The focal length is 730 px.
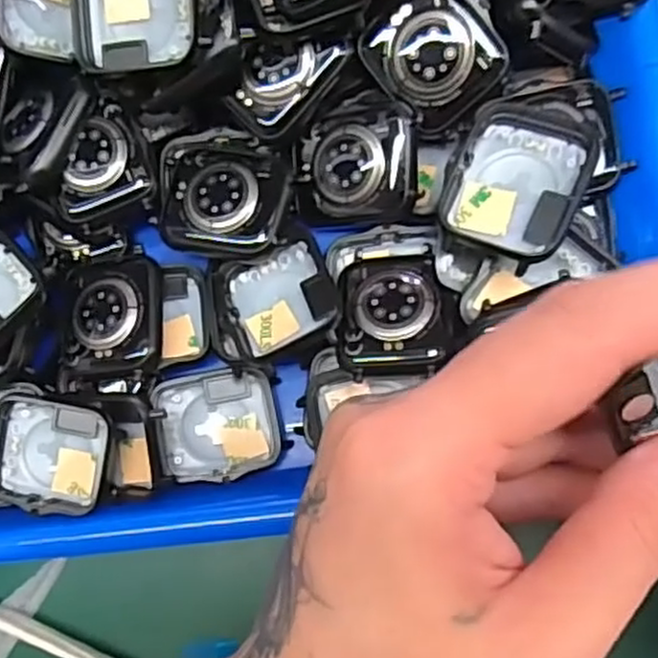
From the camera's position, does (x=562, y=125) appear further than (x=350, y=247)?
No

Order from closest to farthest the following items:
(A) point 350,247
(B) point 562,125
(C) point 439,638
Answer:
1. (C) point 439,638
2. (B) point 562,125
3. (A) point 350,247

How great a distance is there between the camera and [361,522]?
132 millimetres

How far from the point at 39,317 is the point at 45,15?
102 mm

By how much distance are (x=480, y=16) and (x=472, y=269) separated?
0.252ft

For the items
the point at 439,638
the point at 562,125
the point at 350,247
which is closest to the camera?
the point at 439,638

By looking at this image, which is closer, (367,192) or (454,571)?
(454,571)

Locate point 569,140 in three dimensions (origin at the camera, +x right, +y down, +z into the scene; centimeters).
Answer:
(7.0, -5.4, 23.1)

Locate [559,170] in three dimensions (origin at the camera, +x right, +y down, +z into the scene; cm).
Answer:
(6.8, -4.6, 23.2)

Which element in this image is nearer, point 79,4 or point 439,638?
point 439,638

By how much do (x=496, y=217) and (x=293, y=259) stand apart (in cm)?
6.7

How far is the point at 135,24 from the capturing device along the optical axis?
0.247 m

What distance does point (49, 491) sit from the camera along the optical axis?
0.240 meters

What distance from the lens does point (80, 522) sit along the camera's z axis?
232 mm

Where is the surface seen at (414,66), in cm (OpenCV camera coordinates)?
(2.6, -8.1, 24.3)

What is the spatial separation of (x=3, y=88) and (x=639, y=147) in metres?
0.213

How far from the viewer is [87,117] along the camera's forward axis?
0.247 meters

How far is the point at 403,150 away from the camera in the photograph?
9.55 inches

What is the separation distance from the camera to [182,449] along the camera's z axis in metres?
0.252

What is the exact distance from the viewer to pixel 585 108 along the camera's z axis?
23.9cm

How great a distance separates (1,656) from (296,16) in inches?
9.77

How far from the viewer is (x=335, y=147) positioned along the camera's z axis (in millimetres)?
248
